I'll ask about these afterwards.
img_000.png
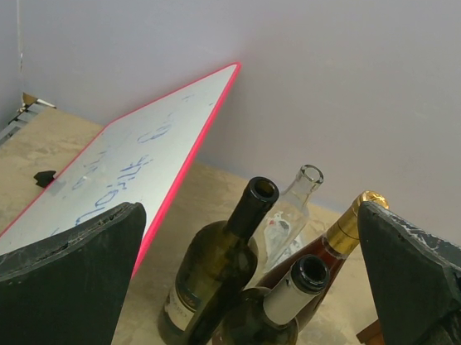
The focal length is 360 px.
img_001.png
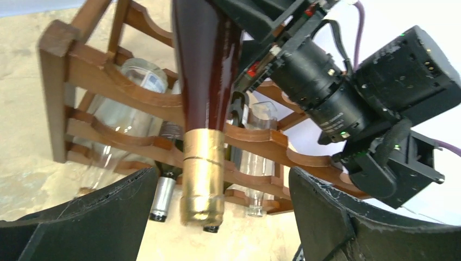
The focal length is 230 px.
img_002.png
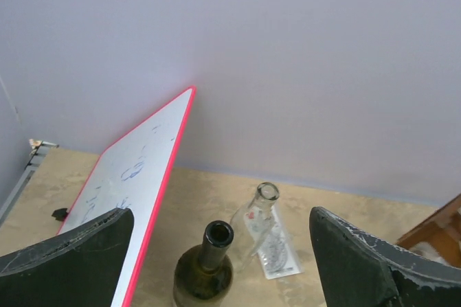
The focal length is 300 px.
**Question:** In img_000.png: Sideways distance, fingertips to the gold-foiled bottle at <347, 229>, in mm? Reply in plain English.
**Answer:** The sideways correction needed to align the end effector with the gold-foiled bottle at <347, 229> is 78 millimeters right.

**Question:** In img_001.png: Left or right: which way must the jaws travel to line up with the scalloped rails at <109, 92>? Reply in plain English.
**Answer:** To line up with the scalloped rails at <109, 92>, the gripper must shift left.

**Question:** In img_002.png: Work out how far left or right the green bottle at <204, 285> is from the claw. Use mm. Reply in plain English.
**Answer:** The sideways correction needed to align the end effector with the green bottle at <204, 285> is 29 millimeters left.

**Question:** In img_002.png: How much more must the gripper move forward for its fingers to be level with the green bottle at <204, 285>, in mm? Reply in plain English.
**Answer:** The remaining forward travel before the fingers are even with the green bottle at <204, 285> is 47 millimeters.

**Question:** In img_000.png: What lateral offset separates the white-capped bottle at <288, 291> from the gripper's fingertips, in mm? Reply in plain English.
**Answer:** Centering the tool tip on the white-capped bottle at <288, 291> calls for a sideways translation of 23 millimeters right.

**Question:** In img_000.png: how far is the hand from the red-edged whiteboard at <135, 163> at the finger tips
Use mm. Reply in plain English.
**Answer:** The gap between the jaw tips and the red-edged whiteboard at <135, 163> is about 300 millimeters.

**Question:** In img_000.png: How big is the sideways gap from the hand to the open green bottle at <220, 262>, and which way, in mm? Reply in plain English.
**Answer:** Measured sideways from the fingers, the position of the open green bottle at <220, 262> is 39 millimeters left.

